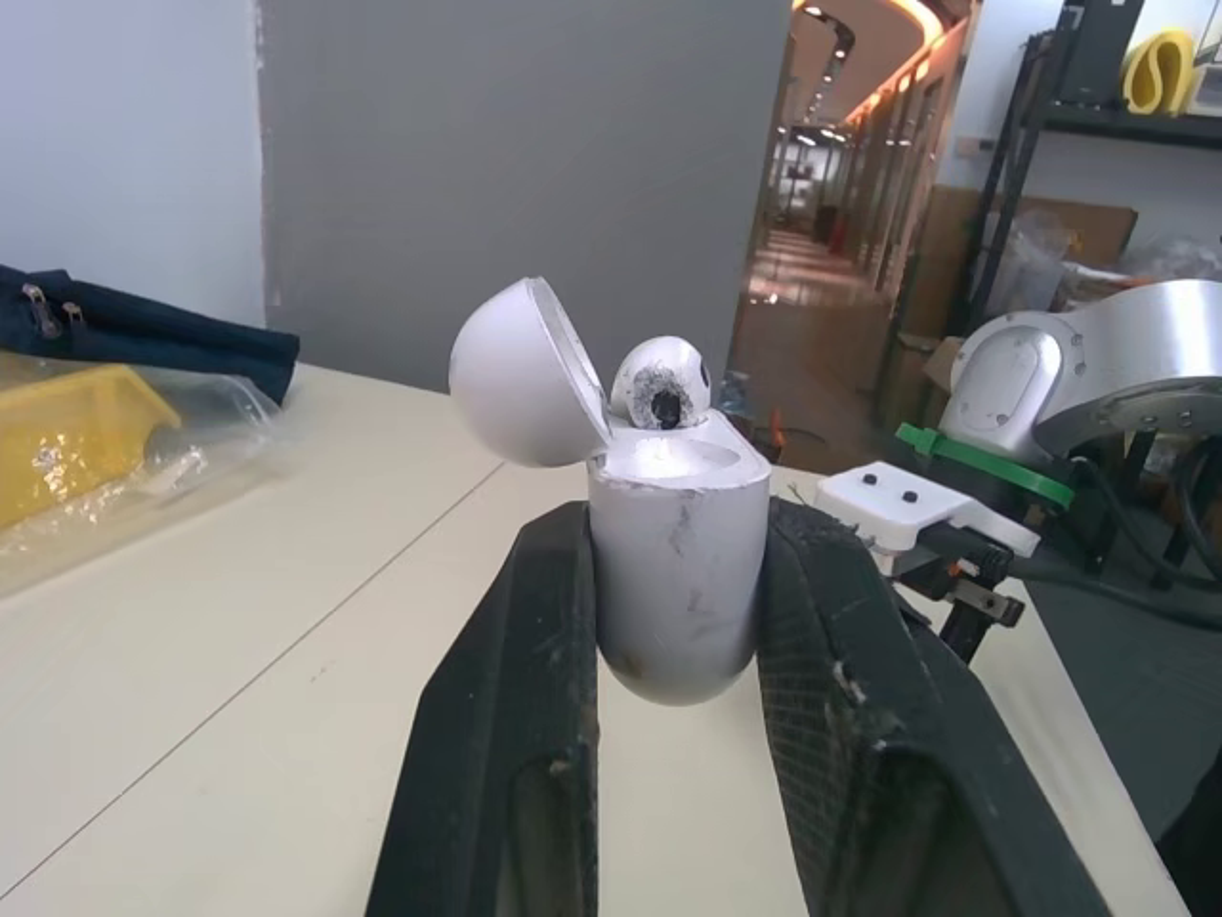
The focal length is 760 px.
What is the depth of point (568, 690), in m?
0.064
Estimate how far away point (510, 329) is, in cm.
7.9
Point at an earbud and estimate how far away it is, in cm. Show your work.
Position in the image: (659, 392)
Edges: (613, 383), (709, 383)
Size in pixels = 709 - 613 = 96 px
Real size ~ 1.1 cm
Distance from the camera = focal length * real size / size in pixels = 760 * 1.1 / 96 = 8.7 cm
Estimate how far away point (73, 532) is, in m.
0.390
